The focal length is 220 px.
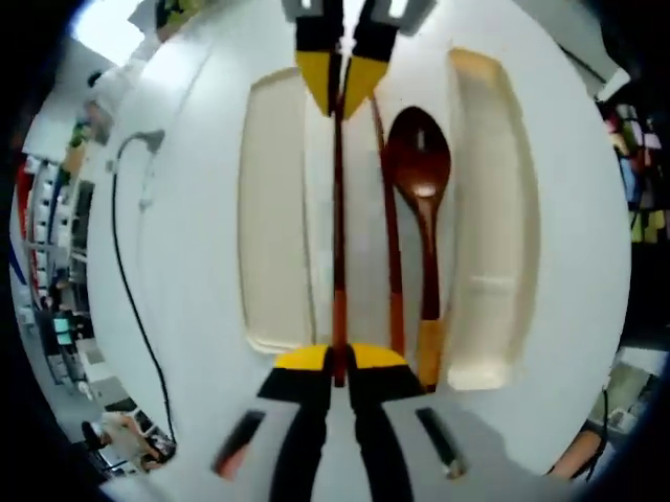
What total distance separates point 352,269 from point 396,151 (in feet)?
0.254

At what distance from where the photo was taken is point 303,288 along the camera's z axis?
0.140 metres

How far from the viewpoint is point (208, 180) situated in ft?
0.549

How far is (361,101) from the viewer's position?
105 mm

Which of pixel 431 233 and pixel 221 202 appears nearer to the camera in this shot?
pixel 431 233

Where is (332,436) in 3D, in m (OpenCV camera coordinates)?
(-0.007, 0.155, 0.131)

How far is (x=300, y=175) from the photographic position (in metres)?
0.144

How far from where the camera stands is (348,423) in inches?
5.07

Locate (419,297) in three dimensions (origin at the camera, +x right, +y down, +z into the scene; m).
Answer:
(0.047, 0.029, 0.123)

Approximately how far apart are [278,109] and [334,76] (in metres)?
0.074

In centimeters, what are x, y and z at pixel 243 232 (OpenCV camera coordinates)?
(-7.3, -1.2, 15.3)

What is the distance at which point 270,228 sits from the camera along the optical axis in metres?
0.148

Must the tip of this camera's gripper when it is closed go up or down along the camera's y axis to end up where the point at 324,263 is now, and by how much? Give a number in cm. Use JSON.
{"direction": "up", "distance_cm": 4.1}

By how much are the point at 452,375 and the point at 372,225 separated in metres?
0.110

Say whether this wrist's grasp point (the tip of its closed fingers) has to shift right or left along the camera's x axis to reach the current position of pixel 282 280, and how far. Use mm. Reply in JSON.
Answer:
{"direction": "left", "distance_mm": 37}

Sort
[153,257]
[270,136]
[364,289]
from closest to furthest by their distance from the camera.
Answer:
[364,289]
[270,136]
[153,257]

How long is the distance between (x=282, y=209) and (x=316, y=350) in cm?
9.5

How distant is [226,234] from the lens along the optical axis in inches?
6.23

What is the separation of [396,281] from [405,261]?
0.044 ft

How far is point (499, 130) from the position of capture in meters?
0.109

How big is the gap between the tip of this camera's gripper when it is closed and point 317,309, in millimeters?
22

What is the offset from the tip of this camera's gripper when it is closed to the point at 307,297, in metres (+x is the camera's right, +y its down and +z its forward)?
(-0.019, -0.019, 0.015)

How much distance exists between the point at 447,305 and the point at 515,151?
0.119 metres

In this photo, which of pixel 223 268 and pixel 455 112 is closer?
pixel 455 112

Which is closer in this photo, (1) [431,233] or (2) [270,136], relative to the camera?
(1) [431,233]

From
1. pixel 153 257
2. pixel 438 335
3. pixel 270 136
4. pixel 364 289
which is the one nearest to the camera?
pixel 438 335

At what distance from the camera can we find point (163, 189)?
0.188 m
